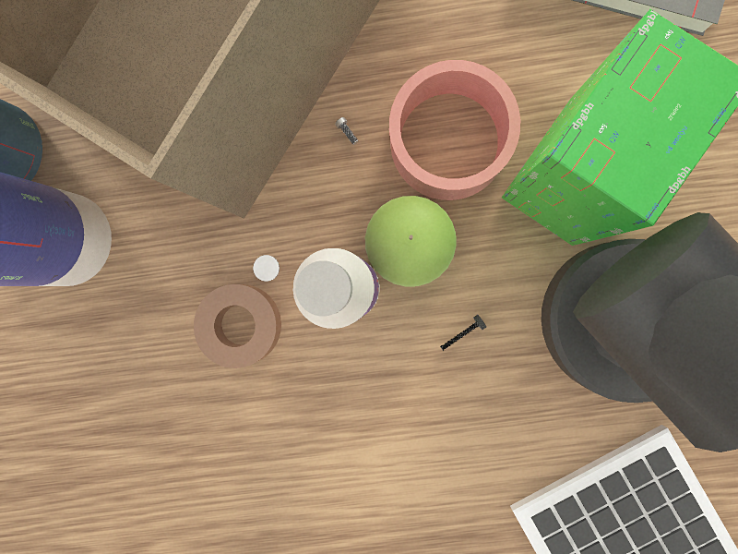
The distance from the camera to the bottle seen at (335,288) is thirty-one centimetres.
By my estimate, the bolt seen at (477,324) is forty-four centimetres from the camera.
Weighing the surface at (380,298) against the surface at (710,436) for camera distance, the nearer is the surface at (710,436).
